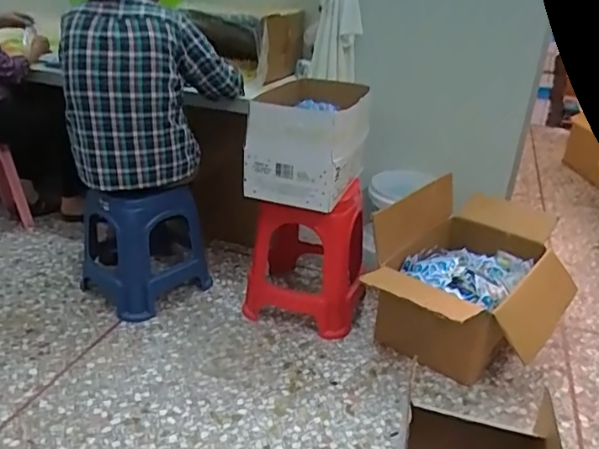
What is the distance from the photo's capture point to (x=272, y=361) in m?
1.656

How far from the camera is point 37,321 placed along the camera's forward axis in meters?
1.747

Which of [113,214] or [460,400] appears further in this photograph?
[113,214]

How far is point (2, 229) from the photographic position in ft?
7.446

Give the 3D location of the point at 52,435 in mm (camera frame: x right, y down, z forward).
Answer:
(-620, 531, 1360)

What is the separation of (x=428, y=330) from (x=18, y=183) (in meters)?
1.815

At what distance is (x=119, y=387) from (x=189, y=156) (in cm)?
72.5

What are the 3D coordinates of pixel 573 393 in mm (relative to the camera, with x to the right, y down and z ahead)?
(815, 504, 1612)

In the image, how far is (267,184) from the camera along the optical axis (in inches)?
61.48

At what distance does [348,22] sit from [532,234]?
3.480 feet

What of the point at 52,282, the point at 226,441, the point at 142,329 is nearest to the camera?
the point at 226,441

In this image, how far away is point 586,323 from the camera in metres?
1.943

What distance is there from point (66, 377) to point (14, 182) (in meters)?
1.140

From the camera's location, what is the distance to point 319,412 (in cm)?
148.4

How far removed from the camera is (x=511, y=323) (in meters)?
1.518

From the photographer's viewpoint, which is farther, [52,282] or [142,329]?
[52,282]

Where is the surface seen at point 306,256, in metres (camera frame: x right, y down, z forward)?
(0.028, 0.123, 2.116)

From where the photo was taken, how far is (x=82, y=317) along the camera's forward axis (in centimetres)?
181.7

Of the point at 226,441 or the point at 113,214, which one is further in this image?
the point at 113,214

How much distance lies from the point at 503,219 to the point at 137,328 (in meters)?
1.463

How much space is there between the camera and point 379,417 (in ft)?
4.838

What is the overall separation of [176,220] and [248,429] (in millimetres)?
801

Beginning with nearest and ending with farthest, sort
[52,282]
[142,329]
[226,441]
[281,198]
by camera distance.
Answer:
[226,441], [281,198], [142,329], [52,282]
